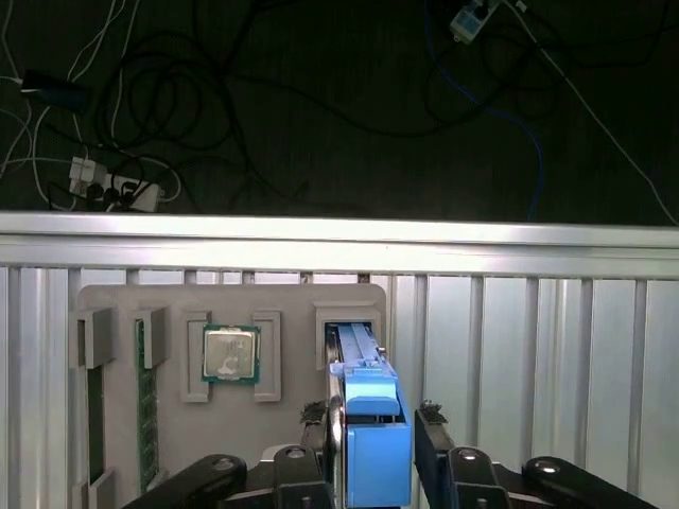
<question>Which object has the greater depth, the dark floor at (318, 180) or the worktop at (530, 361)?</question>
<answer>the dark floor</answer>
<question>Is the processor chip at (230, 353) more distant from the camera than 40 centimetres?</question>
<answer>no</answer>
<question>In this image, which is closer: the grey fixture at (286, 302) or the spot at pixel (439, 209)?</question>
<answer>the grey fixture at (286, 302)</answer>
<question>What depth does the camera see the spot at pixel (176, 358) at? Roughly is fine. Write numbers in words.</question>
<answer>twenty-eight centimetres</answer>
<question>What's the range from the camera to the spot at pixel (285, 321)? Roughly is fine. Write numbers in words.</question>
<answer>twenty-eight centimetres</answer>
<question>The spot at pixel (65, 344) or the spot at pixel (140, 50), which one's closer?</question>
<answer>the spot at pixel (65, 344)</answer>
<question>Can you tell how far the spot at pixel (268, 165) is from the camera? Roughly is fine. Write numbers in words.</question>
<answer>one hundred nine centimetres</answer>
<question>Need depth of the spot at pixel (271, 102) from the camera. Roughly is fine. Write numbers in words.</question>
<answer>one hundred eight centimetres</answer>
